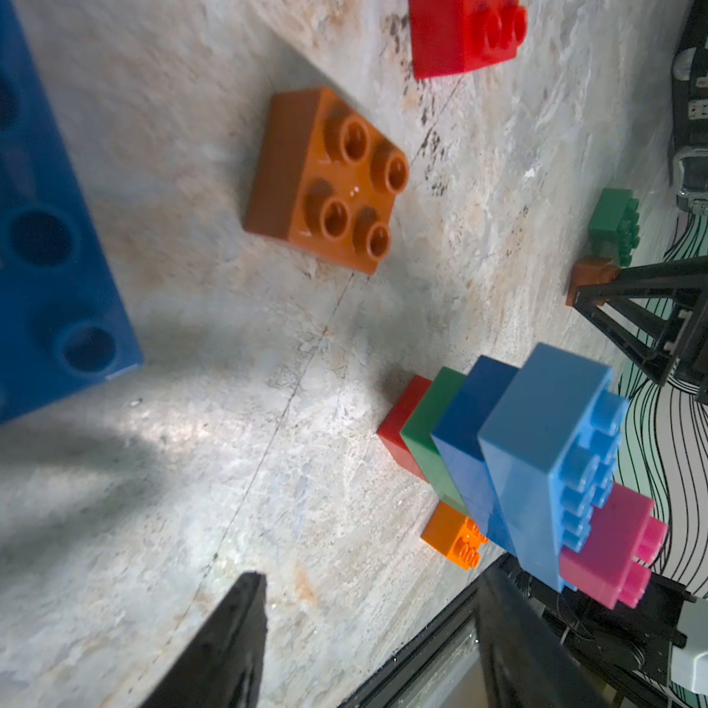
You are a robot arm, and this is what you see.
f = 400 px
Pointing the fingers straight at the orange brick seen at (x=333, y=173) calls for a shift of 1 centimeter left and 8 centimeters up.
Projected onto the approach axis, the distance from the fingertips to the orange brick seen at (x=333, y=173) comes to 4 centimeters.
